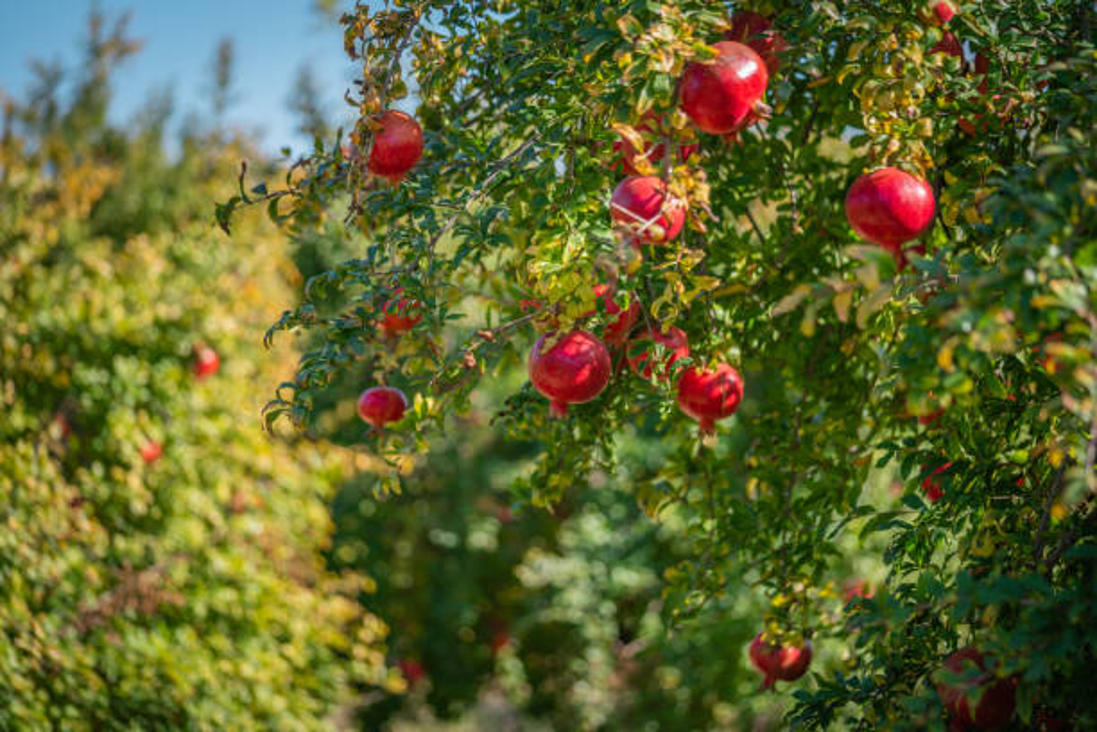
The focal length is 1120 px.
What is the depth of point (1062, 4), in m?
1.26
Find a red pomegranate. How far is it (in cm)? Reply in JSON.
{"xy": [725, 88], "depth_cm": 110.8}
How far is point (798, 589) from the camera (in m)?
1.48
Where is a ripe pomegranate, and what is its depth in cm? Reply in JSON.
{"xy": [889, 209], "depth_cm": 112.3}
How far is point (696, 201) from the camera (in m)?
1.18
